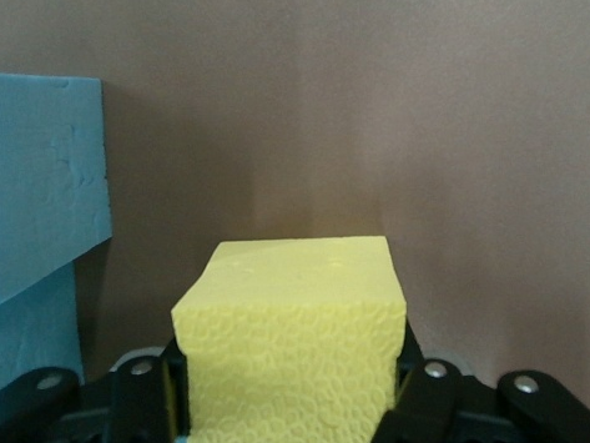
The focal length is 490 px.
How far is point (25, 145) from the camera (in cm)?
13.4
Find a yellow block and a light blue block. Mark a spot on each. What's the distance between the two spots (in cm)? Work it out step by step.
Yellow block: pixel (290, 326), depth ≈ 12.2 cm
Light blue block: pixel (18, 186), depth ≈ 13.1 cm
Gap in the image plane ≈ 8.3 cm
Depth gap = 13.1 - 12.2 = 0.9 cm
Distance = sqrt(gap in the image plane^2 + depth gap^2) = sqrt(8.3^2 + 0.9^2) = 8.3 cm
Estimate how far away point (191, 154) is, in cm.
17.5
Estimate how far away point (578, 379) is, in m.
0.180
